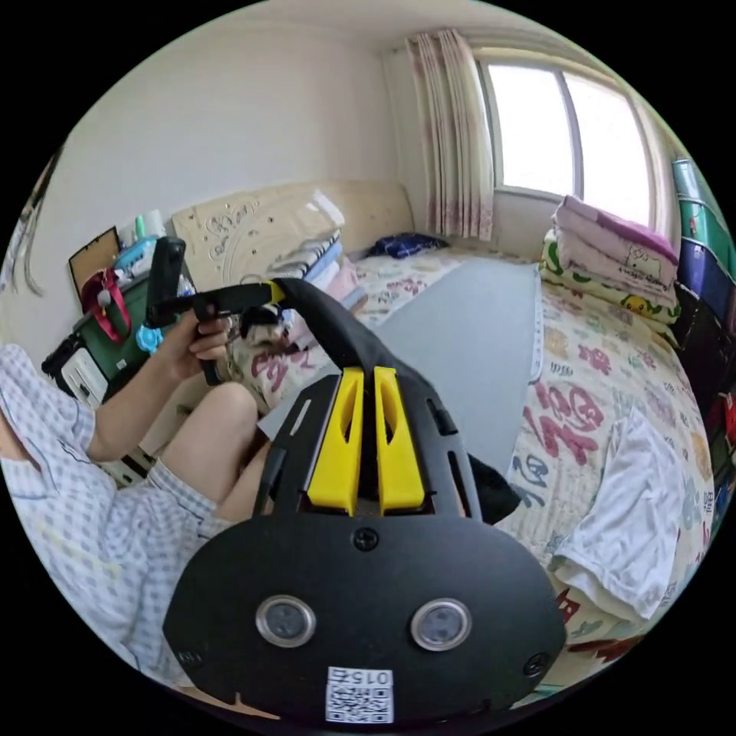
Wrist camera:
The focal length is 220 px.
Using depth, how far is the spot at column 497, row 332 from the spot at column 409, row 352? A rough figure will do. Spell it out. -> three hundred twenty-eight millimetres
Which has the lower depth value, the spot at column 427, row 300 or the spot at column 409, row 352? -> the spot at column 409, row 352
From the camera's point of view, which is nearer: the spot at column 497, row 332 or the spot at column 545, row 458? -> the spot at column 545, row 458
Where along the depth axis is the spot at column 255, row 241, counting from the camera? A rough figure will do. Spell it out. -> one thousand one hundred fifty-two millimetres
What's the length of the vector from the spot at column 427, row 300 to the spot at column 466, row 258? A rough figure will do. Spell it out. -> nine hundred eighty-three millimetres
